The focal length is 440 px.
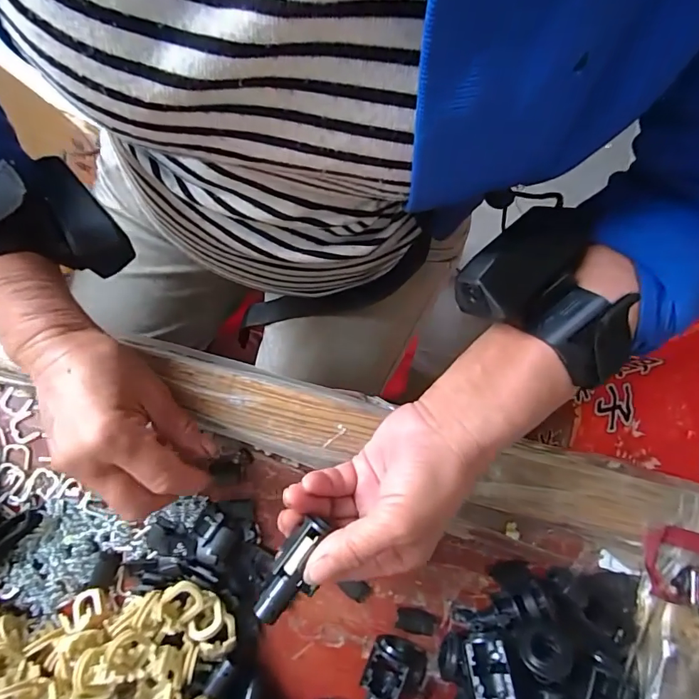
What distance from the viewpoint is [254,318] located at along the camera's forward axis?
0.466 metres

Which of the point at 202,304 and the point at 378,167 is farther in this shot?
the point at 202,304

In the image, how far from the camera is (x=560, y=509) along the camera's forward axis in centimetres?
26.3

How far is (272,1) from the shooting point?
13.6cm

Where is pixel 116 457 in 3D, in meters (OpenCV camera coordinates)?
(-0.114, 0.054, 0.210)

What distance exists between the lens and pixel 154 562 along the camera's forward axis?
0.903ft

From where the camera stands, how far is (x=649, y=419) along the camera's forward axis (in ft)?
1.982

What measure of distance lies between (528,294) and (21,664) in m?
0.359

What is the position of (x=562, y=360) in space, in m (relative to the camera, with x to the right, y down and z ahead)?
(0.101, 0.006, 0.210)

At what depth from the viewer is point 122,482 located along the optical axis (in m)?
0.220

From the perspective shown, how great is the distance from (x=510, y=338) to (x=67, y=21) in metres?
0.215

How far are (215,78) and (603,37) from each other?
0.121 meters

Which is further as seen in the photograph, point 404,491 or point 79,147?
point 79,147

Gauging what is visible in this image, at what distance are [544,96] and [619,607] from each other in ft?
0.936

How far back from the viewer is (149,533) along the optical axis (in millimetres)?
280

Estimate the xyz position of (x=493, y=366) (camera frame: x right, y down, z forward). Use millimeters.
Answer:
(73, 10, 221)

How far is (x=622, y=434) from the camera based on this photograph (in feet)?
2.082

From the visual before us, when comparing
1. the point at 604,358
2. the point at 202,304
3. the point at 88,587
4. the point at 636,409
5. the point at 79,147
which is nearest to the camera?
the point at 604,358

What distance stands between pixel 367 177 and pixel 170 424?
16.9 cm

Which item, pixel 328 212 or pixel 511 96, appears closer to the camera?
pixel 511 96

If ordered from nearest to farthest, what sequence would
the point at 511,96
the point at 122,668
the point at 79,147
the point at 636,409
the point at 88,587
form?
the point at 511,96
the point at 122,668
the point at 88,587
the point at 79,147
the point at 636,409

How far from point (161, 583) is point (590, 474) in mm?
278

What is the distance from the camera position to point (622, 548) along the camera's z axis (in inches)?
10.35
